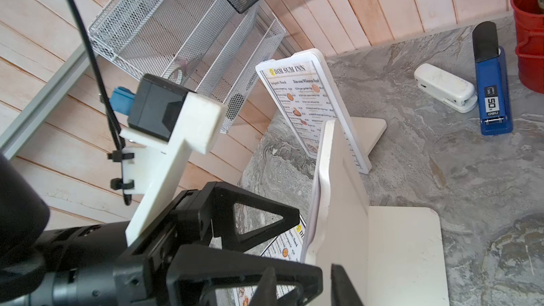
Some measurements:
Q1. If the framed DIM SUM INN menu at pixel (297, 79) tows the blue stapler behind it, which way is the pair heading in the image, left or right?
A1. left

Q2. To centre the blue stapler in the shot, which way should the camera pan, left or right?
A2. right

